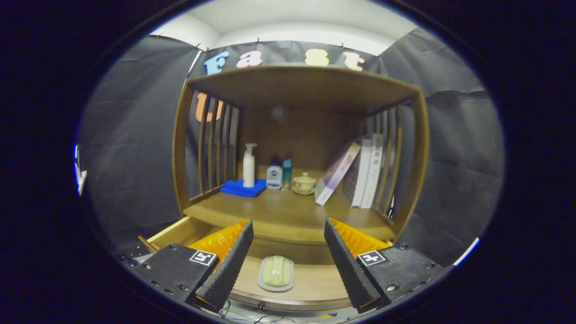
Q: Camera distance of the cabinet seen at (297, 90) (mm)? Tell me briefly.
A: Its depth is about 337 millimetres.
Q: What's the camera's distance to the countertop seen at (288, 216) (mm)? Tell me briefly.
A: Roughly 355 millimetres.
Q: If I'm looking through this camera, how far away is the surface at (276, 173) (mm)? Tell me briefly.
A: Around 563 millimetres.
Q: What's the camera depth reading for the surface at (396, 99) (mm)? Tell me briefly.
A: That's 265 millimetres.
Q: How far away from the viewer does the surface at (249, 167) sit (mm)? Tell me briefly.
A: It's 528 millimetres away.
